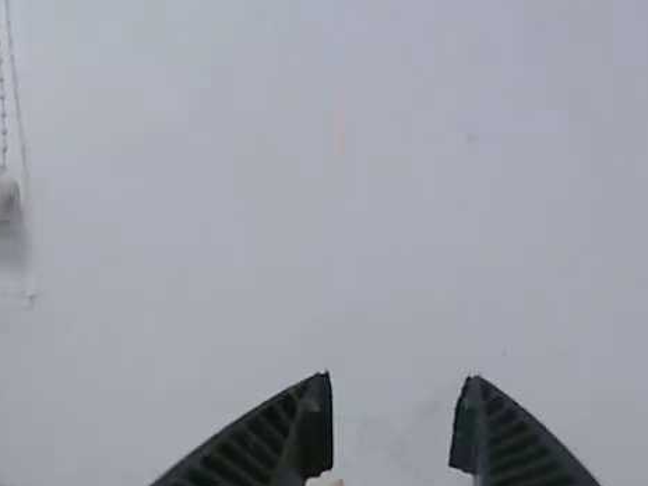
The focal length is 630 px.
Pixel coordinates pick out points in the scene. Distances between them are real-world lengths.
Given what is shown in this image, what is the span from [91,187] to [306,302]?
185 mm

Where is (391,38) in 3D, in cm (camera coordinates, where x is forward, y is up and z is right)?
(33.2, 10.7, 3.6)

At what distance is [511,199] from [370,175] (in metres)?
0.082

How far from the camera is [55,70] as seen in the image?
1.501ft

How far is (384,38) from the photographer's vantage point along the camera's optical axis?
33.4 centimetres

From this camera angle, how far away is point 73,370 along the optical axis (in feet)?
1.699

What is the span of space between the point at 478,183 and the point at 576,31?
83 millimetres

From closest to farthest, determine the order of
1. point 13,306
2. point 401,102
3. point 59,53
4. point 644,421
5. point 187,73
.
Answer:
point 644,421 < point 401,102 < point 187,73 < point 59,53 < point 13,306

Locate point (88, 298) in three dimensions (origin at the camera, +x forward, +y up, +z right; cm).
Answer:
(49.1, -4.2, -17.6)

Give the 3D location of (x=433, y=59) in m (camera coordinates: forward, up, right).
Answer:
(0.322, 0.094, 0.056)

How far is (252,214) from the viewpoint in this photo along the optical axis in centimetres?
39.9

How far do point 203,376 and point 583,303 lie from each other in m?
0.266

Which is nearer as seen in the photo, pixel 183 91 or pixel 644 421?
pixel 644 421

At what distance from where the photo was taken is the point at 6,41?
1.558ft

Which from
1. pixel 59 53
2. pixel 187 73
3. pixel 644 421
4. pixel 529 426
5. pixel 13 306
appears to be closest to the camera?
pixel 529 426

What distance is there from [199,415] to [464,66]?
11.85 inches

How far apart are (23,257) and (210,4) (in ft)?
0.870

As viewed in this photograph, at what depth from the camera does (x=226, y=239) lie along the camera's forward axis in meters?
0.413

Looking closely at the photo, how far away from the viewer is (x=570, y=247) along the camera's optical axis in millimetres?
300

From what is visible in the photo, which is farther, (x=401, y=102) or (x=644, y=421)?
(x=401, y=102)

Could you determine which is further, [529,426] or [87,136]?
[87,136]

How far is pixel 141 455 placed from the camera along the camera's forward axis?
495 millimetres

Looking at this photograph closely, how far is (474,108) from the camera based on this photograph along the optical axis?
31.5 cm
